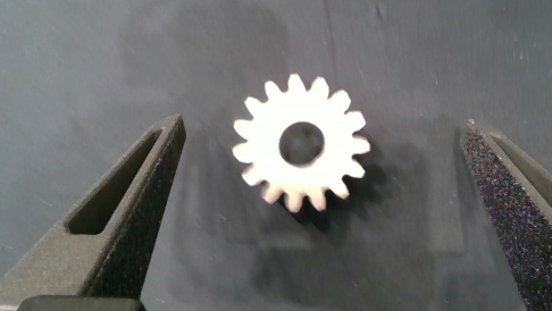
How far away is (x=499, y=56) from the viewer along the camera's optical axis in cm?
13.4

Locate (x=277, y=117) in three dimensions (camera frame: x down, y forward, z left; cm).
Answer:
(-1.2, 11.7, -0.1)

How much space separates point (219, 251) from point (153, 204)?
5.0cm

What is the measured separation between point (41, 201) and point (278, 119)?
0.11m

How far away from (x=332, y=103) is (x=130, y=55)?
8.9cm

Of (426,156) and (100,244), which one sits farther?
(426,156)

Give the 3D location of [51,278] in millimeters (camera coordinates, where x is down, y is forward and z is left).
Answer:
(22, 70, 41)

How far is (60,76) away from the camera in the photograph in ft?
0.51

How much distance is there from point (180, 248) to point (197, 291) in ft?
0.06

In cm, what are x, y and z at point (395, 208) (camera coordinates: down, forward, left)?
(2.0, 13.6, -4.5)

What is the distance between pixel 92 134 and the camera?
0.15 meters

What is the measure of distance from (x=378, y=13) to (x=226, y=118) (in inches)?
2.86

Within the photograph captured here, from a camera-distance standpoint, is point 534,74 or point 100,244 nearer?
point 100,244

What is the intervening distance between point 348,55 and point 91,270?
11.2 cm

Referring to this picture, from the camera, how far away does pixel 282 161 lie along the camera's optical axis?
116 millimetres

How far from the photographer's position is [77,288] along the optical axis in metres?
0.07

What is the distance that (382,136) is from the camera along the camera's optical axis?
13.8cm

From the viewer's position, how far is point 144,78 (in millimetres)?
150

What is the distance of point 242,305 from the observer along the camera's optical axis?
14.1 centimetres

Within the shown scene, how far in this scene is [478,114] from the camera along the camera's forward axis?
13.4 cm

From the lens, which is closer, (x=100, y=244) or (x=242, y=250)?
(x=100, y=244)
